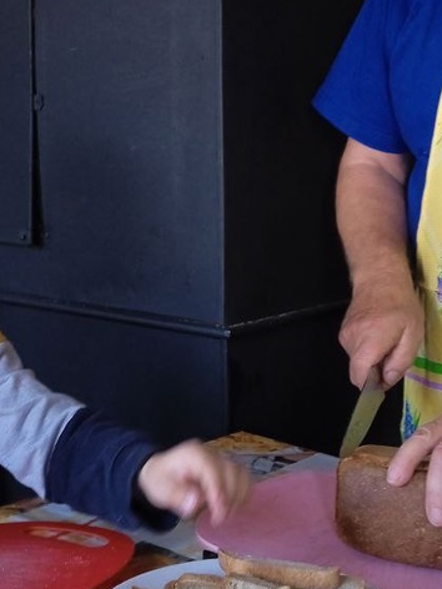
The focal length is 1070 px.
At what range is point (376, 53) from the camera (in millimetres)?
1363

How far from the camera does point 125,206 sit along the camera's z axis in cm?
184

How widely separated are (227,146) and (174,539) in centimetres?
83

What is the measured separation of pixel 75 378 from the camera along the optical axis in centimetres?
199

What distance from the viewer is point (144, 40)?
176cm

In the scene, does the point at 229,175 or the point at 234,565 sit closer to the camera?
the point at 234,565

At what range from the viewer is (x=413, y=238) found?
1362 millimetres

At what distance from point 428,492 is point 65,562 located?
0.31m

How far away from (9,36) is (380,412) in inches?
39.7

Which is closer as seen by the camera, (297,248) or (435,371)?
(435,371)

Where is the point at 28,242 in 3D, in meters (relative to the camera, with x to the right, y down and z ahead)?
(-0.36, -0.10, 1.99)

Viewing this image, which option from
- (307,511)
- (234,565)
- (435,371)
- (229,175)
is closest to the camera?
(234,565)

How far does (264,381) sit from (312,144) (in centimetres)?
42

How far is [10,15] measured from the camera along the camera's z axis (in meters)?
1.94

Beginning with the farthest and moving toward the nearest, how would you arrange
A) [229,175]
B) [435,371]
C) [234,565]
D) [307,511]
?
[229,175]
[435,371]
[307,511]
[234,565]

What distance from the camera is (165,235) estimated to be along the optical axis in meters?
1.79

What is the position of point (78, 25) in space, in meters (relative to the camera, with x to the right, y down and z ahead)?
(-0.25, -0.47, 1.85)

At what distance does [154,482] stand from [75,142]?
3.37 ft

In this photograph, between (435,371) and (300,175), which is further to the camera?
(300,175)

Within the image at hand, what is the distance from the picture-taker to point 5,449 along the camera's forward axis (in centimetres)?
120

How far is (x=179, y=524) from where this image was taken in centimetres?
105

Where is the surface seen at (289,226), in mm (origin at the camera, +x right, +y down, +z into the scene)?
(117, -118, 1842)

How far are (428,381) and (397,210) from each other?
0.22 metres
